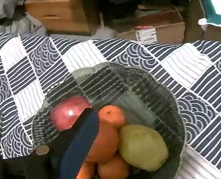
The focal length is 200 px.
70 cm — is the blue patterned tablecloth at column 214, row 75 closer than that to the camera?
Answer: yes
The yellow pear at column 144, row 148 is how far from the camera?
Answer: That's 24.6 cm.
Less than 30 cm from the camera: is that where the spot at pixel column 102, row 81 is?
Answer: no
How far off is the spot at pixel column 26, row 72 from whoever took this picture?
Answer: Looks like 41.7 cm.
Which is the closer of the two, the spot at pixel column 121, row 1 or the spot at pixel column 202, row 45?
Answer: The spot at pixel column 202, row 45.
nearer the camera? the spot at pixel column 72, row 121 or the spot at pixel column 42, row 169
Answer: The spot at pixel column 42, row 169 is in front.
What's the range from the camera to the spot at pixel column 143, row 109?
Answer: 33.2 cm, roughly.
